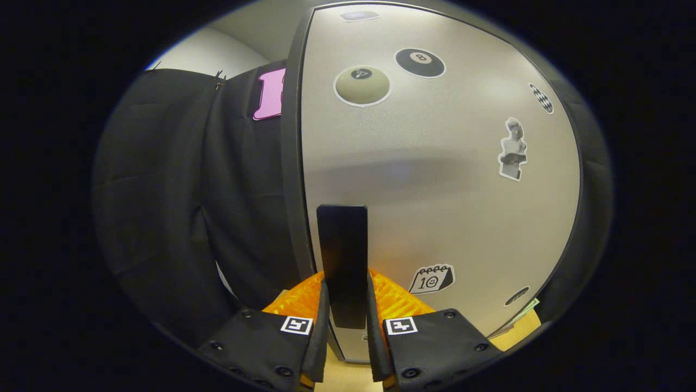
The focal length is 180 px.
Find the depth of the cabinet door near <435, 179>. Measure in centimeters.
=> Its depth is about 11.7 cm.
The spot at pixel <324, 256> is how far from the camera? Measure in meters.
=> Its depth is about 0.105 m.
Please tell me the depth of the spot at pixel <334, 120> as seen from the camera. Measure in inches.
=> 4.8 in or so.
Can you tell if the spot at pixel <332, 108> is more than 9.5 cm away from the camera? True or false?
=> True
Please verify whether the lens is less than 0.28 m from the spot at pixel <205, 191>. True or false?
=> False
